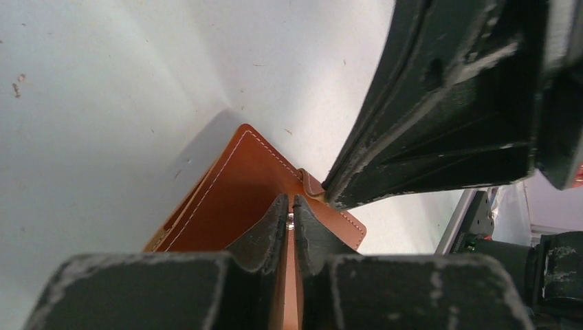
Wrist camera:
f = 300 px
What's the camera depth reading for pixel (490, 51) in inches? Reply in plain English. Answer: It's roughly 2.8 inches from the lens.
What's the camera depth reading for pixel (431, 153) in inches? Reply in plain English. Answer: It's roughly 4.4 inches from the lens.
What's the camera depth reading for pixel (482, 241) in inches? Reply in plain English. Answer: It's roughly 13.1 inches from the lens.
What's the camera depth reading for pixel (5, 171) in inches? Reply in plain English. Answer: It's roughly 3.8 inches from the lens.
What's the camera depth reading for pixel (326, 206) in inches? Reply in plain English. Answer: It's roughly 6.8 inches from the lens.
What's the camera depth reading for pixel (497, 40) in inches? Reply in plain English. Answer: It's roughly 2.8 inches from the lens.
